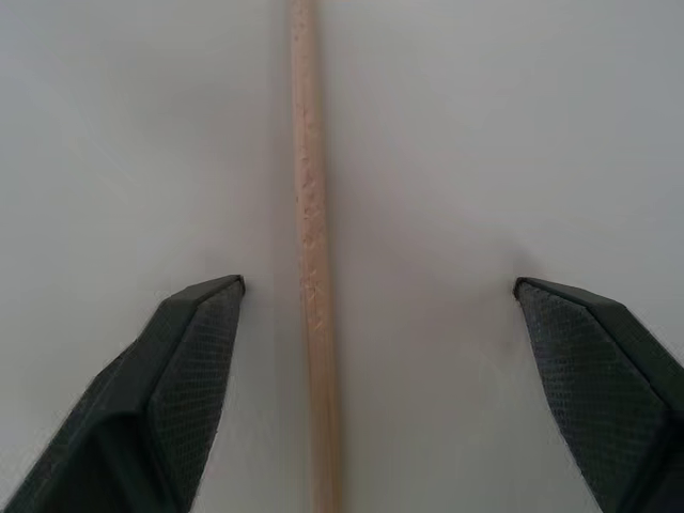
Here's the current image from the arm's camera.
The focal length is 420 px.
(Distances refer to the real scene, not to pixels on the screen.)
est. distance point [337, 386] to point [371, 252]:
31 millimeters.
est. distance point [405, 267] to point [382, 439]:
39 millimeters.
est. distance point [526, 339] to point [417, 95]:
64 millimeters.
